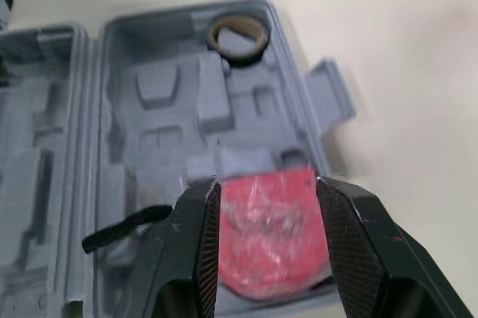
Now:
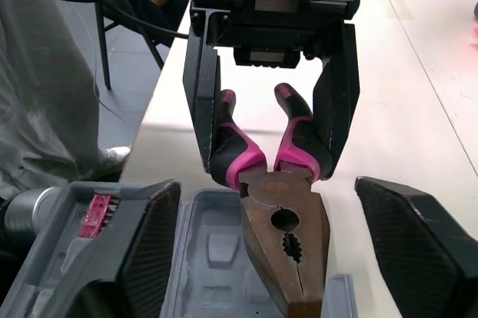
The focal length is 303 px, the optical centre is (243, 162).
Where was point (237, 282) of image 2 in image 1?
[186, 116]
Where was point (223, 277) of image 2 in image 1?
[165, 116]
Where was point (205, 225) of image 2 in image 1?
[130, 65]
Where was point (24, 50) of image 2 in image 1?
out of view
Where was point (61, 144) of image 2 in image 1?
out of view
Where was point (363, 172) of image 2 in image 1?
out of view
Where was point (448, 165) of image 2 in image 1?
out of view
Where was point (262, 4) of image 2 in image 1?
out of view
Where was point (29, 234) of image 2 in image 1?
out of view
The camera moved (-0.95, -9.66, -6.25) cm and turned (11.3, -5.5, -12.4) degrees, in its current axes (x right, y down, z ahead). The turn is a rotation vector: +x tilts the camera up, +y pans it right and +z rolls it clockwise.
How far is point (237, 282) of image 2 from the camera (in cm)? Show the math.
Same point in image 1: (186, 116)
Lens distortion: small
Without the rotation = (186, 116) rotated by (-11.3, 5.5, 12.4) degrees = (221, 168)
Shift in y = 168 - 282 = -114 px
Pixels from centre = 168 - 162 = 6 px
Depth = (focal length * move down - pixels from centre * move ahead) / shift = (303 * (-9.66) - 6 * (-6.25)) / (-114) = (-2926.98 - (-37.5)) / (-114) = -2889.48 / (-114) = 25.3 cm
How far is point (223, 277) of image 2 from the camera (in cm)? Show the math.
Same point in image 1: (165, 116)
Lens distortion: small
Without the rotation = (165, 116) rotated by (-11.3, 5.5, 12.4) degrees = (201, 164)
Shift in y = 164 - 277 = -113 px
Pixels from centre = 164 - 162 = 2 px
Depth = (focal length * move down - pixels from centre * move ahead) / shift = (303 * (-9.66) - 2 * (-6.25)) / (-113) = (-2926.98 - (-12.5)) / (-113) = -2914.48 / (-113) = 25.8 cm
